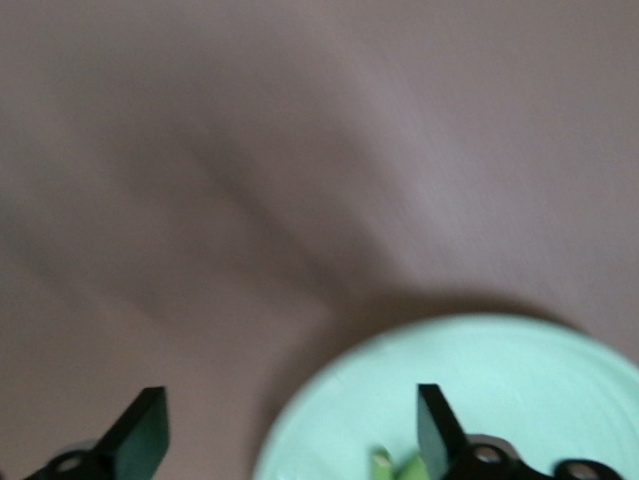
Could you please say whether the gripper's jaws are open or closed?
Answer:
They are open
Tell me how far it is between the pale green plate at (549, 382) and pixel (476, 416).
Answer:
Around 1.4 inches, point to point.
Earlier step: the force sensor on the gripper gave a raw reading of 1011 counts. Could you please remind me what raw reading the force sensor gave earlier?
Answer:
The force sensor gave a raw reading of 1011 counts.
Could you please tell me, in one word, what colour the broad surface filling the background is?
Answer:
Brownish-grey
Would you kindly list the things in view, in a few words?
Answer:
Gripper fingers, round mint-green object, small green item
